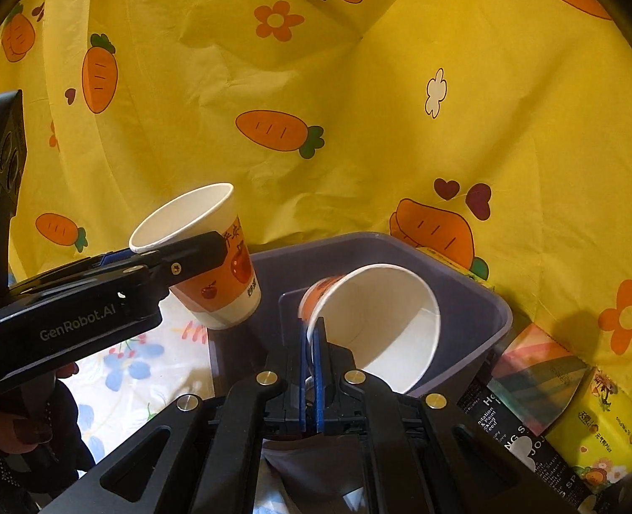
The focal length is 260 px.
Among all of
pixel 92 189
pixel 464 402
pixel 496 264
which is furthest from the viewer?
pixel 92 189

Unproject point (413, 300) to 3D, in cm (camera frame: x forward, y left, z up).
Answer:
(13.8, -5.5, -2.5)

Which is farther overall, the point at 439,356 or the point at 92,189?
the point at 92,189

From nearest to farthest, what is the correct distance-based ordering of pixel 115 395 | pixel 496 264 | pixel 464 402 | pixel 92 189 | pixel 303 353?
pixel 303 353 < pixel 115 395 < pixel 464 402 < pixel 496 264 < pixel 92 189

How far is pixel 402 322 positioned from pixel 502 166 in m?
0.236

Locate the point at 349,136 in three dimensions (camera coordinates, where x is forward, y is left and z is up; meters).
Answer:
(0.450, -0.065, 0.227)

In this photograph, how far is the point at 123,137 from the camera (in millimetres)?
299

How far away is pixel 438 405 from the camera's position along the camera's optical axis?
6.3 cm

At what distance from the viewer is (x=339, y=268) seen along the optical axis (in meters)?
0.343

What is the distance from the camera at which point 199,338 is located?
272 millimetres

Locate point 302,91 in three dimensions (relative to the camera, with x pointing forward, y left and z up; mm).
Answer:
(399, 22, 299)

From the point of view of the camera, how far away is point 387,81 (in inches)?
13.39

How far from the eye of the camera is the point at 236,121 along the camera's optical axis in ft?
1.368

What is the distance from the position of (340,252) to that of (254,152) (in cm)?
26.9

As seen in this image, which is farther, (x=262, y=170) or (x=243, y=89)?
(x=262, y=170)

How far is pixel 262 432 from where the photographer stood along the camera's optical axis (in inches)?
2.41

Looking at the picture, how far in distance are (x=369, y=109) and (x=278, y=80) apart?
0.170 metres

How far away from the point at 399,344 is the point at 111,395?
12.19 inches

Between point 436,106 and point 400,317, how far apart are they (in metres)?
0.282

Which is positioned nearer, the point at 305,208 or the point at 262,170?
the point at 262,170

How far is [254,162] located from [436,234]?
0.349 m

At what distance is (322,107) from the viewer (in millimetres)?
421

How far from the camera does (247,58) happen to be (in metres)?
0.354
